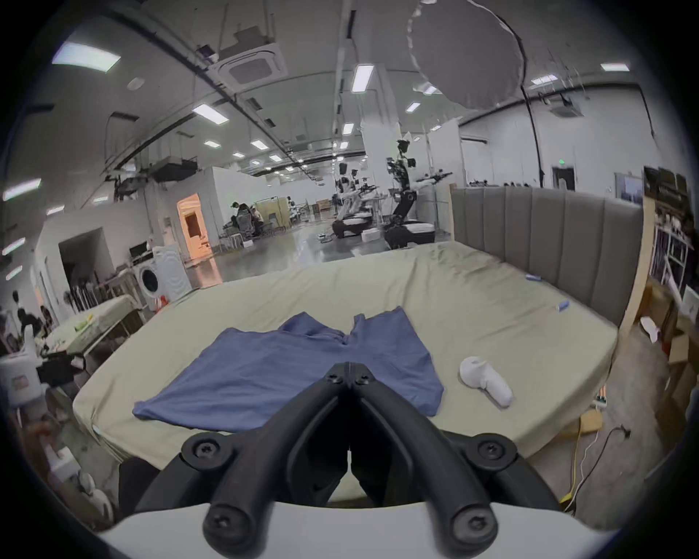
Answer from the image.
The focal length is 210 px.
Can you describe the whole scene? A bed with a pale green sheet stands in a large indoor workspace, with a blue garment and a small white item lying on it. Robots, a white front-loading machine and some people can be seen further back. Dark gripper parts are in the foreground, and bright lights run across the ceiling.
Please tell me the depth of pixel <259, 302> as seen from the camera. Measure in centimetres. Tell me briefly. About 85.4 centimetres from the camera.
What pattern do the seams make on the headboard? The seams divide the headboard into vertical padded panels.
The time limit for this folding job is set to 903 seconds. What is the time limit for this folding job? The time limit is 903 seconds.
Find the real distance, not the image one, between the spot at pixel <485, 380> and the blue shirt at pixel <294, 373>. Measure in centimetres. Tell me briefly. Approximately 39.9 centimetres.
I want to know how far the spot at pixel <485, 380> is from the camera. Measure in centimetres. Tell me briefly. Maybe 30.4 centimetres.
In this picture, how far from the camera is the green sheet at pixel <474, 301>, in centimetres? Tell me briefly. It's 58.6 centimetres away.
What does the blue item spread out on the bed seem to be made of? It seems to be made of soft fabric.
